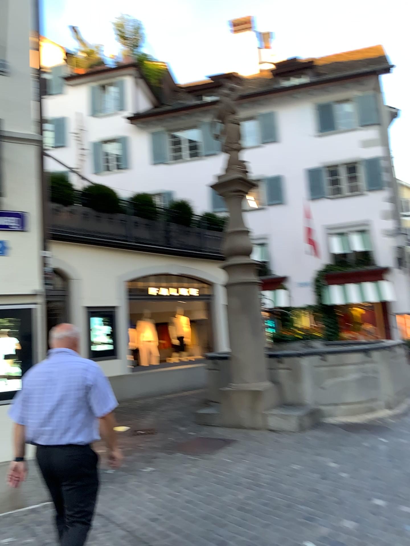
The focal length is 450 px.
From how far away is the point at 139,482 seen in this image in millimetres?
4438

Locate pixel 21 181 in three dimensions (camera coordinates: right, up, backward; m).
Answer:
(-1.90, 0.90, -4.72)

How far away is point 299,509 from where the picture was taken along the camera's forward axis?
3668mm

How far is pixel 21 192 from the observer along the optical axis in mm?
4715

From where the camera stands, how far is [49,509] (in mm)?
4023

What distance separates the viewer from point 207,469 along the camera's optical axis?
4.63 metres

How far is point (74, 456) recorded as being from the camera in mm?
2691

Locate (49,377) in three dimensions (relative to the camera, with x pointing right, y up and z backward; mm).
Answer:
(-938, -669, -2744)

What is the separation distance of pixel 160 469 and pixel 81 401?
2.34m

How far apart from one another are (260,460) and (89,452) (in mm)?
2565

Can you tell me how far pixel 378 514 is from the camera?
3535 millimetres

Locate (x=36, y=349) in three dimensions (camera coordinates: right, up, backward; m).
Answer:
(-1.74, -0.86, -4.69)

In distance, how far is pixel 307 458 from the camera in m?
4.77

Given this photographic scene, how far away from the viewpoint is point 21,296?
179 inches
